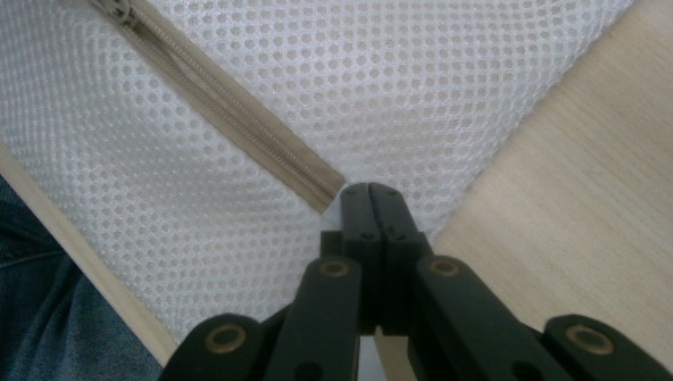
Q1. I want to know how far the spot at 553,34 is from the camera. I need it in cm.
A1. 11 cm

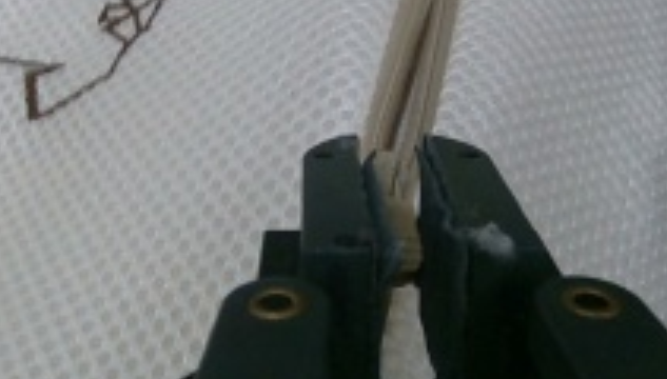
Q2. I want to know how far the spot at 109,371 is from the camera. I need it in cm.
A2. 13 cm

